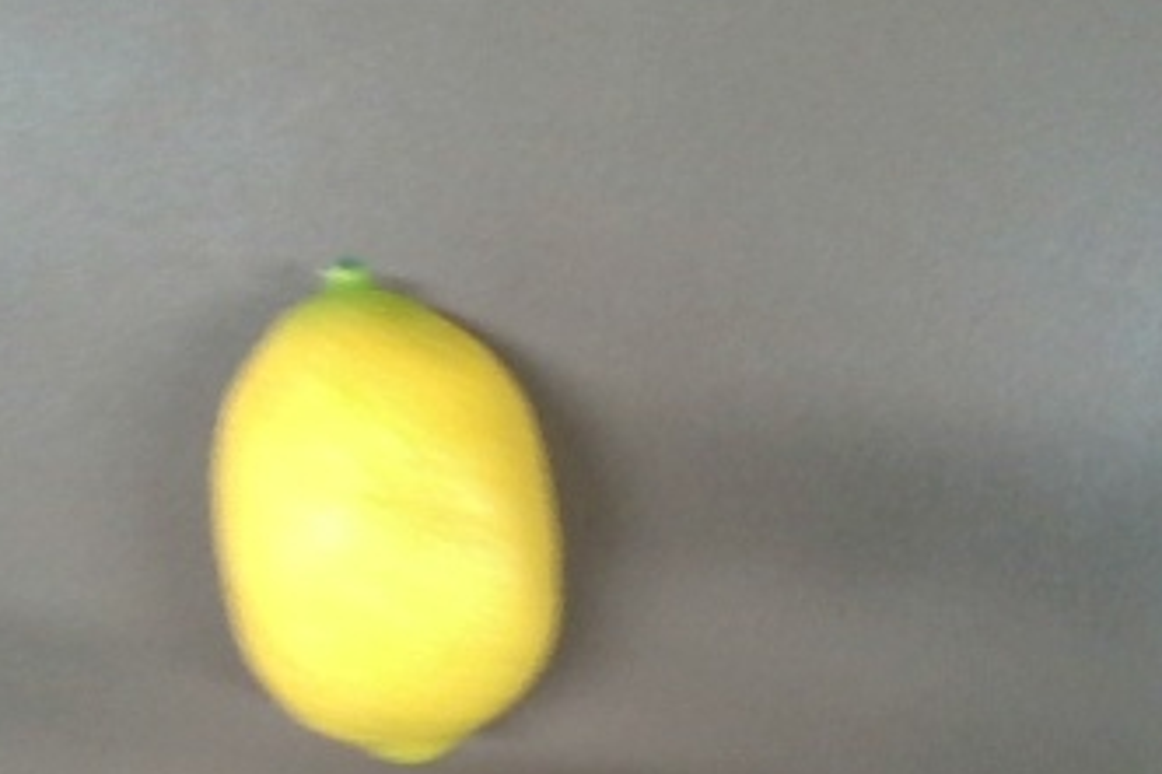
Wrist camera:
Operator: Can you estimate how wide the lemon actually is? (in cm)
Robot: 6.1
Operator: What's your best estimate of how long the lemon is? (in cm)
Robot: 10.1
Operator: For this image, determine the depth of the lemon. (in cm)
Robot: 22.6
